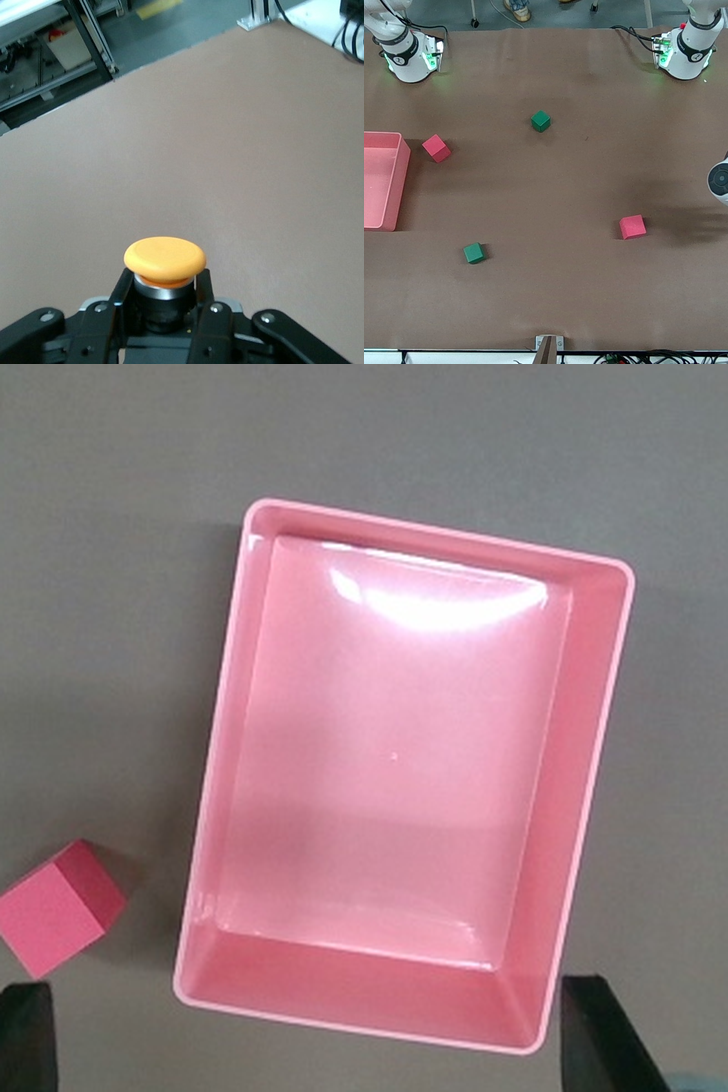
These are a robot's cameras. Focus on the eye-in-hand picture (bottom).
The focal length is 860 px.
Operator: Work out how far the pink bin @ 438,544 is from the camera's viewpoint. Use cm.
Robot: 55.0 centimetres
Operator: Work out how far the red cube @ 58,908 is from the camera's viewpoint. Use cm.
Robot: 57.2 centimetres
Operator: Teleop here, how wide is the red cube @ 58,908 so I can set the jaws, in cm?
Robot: 8.1 centimetres
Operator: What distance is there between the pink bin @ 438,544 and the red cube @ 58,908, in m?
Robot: 0.348 metres
